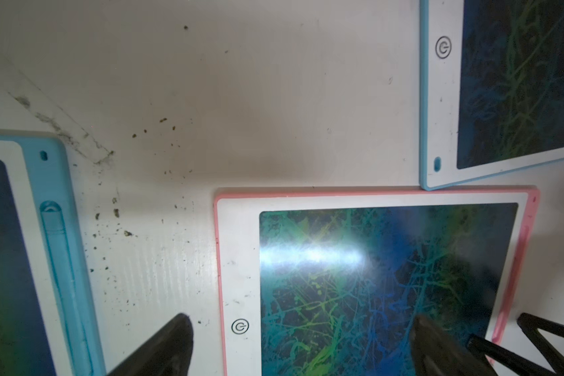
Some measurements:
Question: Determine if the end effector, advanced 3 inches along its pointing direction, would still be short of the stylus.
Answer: no

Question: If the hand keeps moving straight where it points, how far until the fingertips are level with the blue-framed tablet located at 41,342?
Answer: 1.0 inches

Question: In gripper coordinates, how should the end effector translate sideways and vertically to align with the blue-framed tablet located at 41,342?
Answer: 6.5 inches to the left, 2.1 inches down

